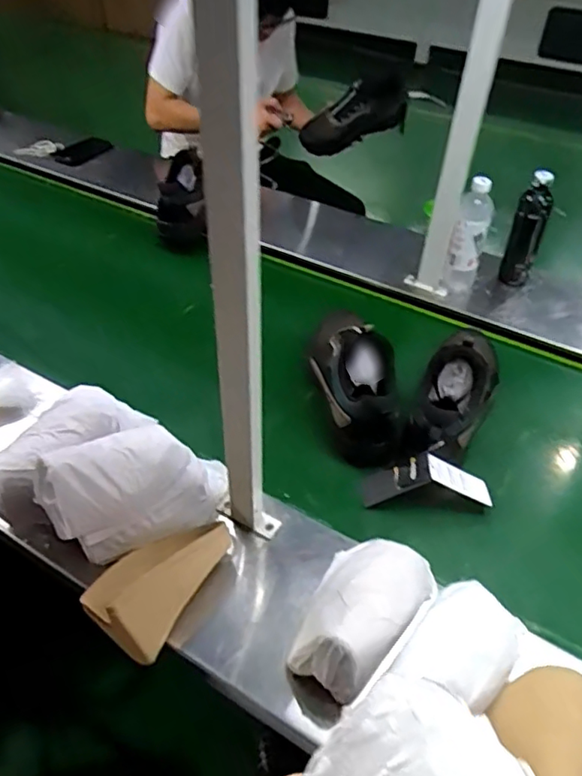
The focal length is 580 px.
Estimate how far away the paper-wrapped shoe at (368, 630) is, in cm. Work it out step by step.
Edge pixels: (402, 544), (303, 677)
Physical size across the view ~ 18.9 cm
Size in the image = sqrt((402 - 303)**2 + (677 - 544)**2) = 166 px
Depth = focal length * physical size / size in the image = 580 * 18.9 / 166 = 66.0 cm
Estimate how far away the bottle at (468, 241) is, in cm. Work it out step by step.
Edge pixels: (484, 175), (455, 292)
Physical size across the view ~ 23.5 cm
Size in the image = sqrt((484 - 455)**2 + (292 - 175)**2) = 121 px
Depth = focal length * physical size / size in the image = 580 * 23.5 / 121 = 112.6 cm
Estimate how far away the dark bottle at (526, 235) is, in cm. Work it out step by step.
Edge pixels: (545, 168), (510, 286)
Physical size across the view ~ 24.0 cm
Size in the image = sqrt((545 - 510)**2 + (286 - 168)**2) = 123 px
Depth = focal length * physical size / size in the image = 580 * 24.0 / 123 = 113.2 cm
